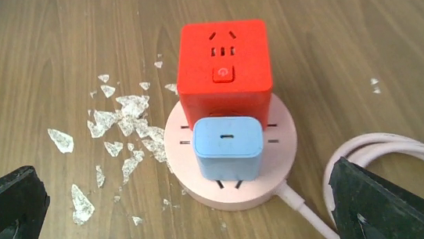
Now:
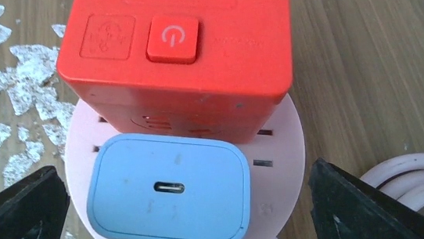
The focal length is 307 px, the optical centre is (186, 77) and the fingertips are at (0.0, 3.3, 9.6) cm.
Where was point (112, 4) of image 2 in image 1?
[195, 62]
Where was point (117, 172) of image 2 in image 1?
[203, 132]
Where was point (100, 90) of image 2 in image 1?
[194, 97]
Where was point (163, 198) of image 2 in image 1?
[225, 140]
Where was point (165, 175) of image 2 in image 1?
[225, 131]
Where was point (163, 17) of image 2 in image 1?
[217, 65]
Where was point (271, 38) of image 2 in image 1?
[262, 69]
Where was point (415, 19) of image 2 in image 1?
[362, 58]
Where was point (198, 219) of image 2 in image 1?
[240, 147]
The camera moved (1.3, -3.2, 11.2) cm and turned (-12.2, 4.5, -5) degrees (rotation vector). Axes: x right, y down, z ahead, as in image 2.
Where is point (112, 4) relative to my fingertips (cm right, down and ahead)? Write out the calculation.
Match in image 1: (195, 62)
Lens distortion: small
With the camera's turn undone = (195, 62) rotated by (12.2, -4.5, 5) degrees = (175, -5)
Shift in x = 175 - 112 = 63 px
Pixels from centre = 175 - 186 = -11 px
Depth = (focal length * move right - pixels from centre * move ahead) / shift = (307 * 1.3 - (-11) * 11.2) / 63 = (399.1 - (-123.2)) / 63 = 522.3 / 63 = 8.3 cm
Right of the camera = (x - centre x) * depth / focal length = (112 - 186) * 8.3 / 307 = -2.0 cm
Down from the camera = (y - centre y) * depth / focal length = (4 - 77) * 8.3 / 307 = -2.0 cm
From the fingertips = (right, down, depth) - fingertips = (-2.0, -2.0, 8.3) - (0.0, 3.3, 9.6) = (-2.0, -5.3, -1.3) cm
Between the fingers? no
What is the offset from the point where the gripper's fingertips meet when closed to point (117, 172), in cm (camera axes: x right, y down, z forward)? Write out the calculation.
Match in image 1: (203, 132)
Lens distortion: small
With the camera's turn undone = (203, 132) rotated by (12.2, -4.5, 5) degrees = (177, 66)
Shift in y = 66 - 172 = -106 px
Pixels from centre = 66 - 77 = -11 px
Depth = (focal length * move down - pixels from centre * move ahead) / shift = (307 * (-3.2) - (-11) * 11.2) / (-106) = (-982.4 - (-123.2)) / (-106) = -859.2 / (-106) = 8.1 cm
Right of the camera = (x - centre x) * depth / focal length = (117 - 186) * 8.1 / 307 = -1.8 cm
Down from the camera = (y - centre y) * depth / focal length = (172 - 77) * 8.1 / 307 = 2.5 cm
From the fingertips = (right, down, depth) - fingertips = (-1.8, 2.5, 8.1) - (0.0, 3.3, 9.6) = (-1.8, -0.8, -1.5) cm
Between the fingers? maybe
